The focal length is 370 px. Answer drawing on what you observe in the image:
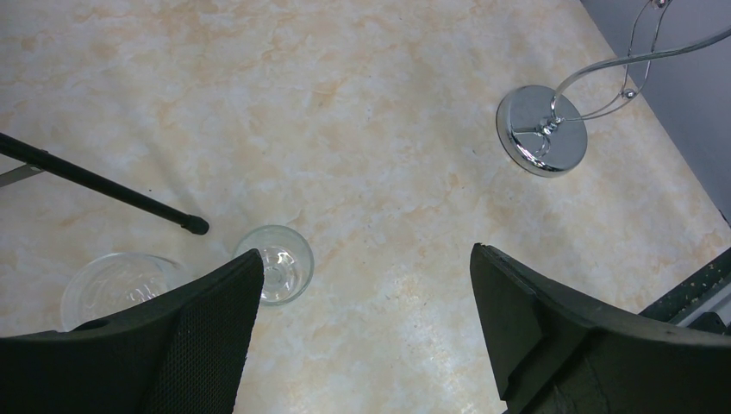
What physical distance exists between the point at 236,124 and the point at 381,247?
0.759 feet

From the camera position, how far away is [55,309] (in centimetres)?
35.4

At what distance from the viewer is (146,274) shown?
227 mm

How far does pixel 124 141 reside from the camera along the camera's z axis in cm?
41.5

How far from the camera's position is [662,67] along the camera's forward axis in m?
0.67

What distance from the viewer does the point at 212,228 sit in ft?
1.35

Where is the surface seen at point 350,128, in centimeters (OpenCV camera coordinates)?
(-2.8, -10.3, 49.0)

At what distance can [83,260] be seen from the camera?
37.2 centimetres

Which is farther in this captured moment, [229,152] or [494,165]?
[494,165]

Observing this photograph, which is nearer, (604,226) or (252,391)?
(252,391)

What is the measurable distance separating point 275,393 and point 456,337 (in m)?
0.21

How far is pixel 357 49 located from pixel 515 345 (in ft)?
1.65

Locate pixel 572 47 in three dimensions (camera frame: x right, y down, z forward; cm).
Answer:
(35.2, -28.0, 64.5)

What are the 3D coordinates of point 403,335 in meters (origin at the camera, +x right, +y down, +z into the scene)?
(0.037, 0.148, 0.429)

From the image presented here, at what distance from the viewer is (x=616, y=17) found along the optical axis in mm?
709

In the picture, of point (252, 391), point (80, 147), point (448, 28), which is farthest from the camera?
point (448, 28)

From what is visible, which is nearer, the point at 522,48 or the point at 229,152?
the point at 229,152

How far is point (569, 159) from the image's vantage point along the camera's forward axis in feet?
1.79

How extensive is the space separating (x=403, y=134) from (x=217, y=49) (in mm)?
265

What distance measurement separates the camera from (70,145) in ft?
1.31

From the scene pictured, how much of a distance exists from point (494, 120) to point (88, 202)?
1.717ft

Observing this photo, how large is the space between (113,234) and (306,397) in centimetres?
26.4

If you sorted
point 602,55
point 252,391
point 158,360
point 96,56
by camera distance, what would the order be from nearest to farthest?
point 158,360 < point 252,391 < point 96,56 < point 602,55
